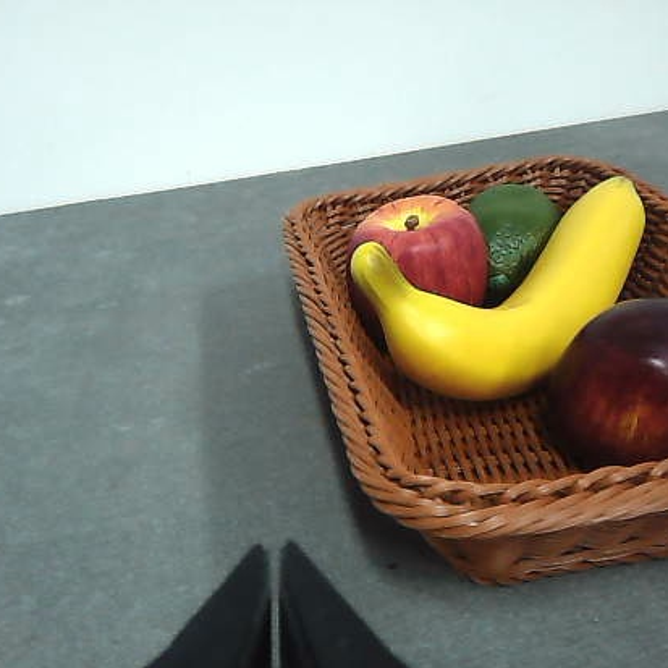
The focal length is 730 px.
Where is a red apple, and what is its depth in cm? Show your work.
Position in the image: (424, 246)
Opposite edges: (374, 212), (487, 271)
Size in the image = √((487 − 374)² + (271 − 212)²) = 127 px
Physical size ≈ 6.3 cm
Distance = focal length × physical size ÷ size in the image = 730 × 6.3 ÷ 127 = 36.2 cm
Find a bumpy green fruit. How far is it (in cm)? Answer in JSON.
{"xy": [515, 227], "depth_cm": 38.1}
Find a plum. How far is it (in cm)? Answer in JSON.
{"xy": [639, 380], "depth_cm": 25.6}
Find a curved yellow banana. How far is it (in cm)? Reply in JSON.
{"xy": [507, 316], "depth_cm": 31.0}
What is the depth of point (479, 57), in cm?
66.9
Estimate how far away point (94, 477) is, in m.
0.341
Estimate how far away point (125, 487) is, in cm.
33.3
